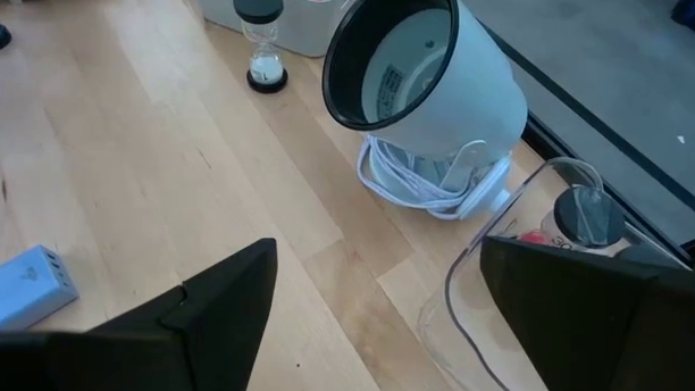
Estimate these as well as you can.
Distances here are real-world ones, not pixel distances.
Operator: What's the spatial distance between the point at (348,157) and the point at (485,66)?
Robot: Approximately 18.2 centimetres
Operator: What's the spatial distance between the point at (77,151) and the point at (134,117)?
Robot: Approximately 6.2 centimetres
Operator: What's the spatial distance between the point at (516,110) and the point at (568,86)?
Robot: Approximately 180.3 centimetres
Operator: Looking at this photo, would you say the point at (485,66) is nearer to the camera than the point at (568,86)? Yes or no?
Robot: Yes
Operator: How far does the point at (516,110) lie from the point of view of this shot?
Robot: Approximately 28.6 centimetres
